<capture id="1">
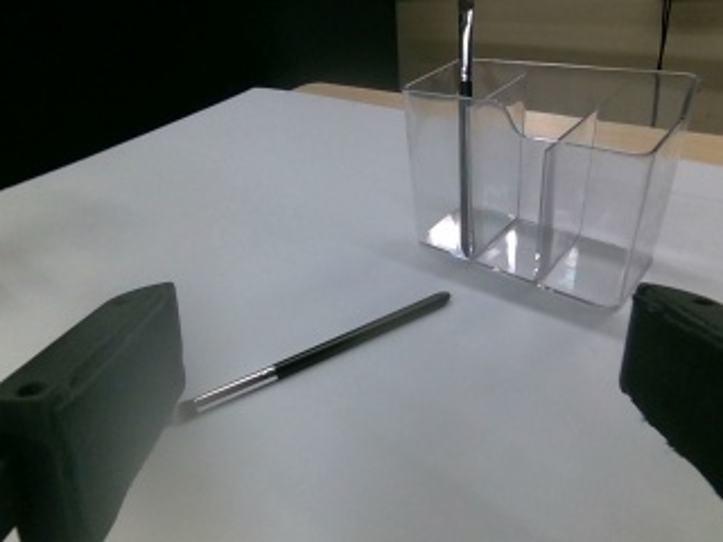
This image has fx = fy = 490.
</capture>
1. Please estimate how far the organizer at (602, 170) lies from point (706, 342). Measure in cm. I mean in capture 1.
16.2 cm
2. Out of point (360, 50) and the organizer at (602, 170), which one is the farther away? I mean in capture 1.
point (360, 50)
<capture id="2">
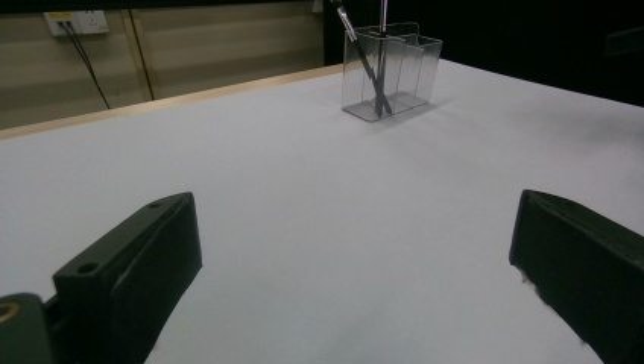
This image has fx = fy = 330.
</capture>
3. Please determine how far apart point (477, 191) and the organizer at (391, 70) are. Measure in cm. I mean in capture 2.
17.9 cm
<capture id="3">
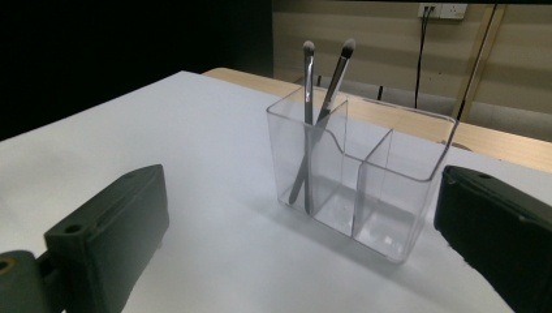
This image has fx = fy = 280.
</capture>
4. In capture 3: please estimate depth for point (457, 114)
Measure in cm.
133.8 cm
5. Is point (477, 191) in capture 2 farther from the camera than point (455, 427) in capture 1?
yes
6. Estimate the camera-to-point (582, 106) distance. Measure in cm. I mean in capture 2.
48.3 cm
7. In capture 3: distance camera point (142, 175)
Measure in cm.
7.9 cm
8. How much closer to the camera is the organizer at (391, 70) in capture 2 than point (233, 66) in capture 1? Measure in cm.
61.9 cm
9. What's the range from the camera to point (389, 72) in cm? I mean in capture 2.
39.0 cm
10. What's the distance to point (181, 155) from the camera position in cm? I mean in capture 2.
33.4 cm
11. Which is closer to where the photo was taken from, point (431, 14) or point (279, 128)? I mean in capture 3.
point (279, 128)
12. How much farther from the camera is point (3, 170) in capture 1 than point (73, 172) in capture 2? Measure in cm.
45.9 cm
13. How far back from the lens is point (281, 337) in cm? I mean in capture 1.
26.7 cm
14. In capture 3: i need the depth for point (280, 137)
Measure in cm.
23.0 cm
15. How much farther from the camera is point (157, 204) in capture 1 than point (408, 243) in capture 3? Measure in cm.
22.2 cm
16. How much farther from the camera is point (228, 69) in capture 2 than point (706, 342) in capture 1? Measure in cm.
149.7 cm
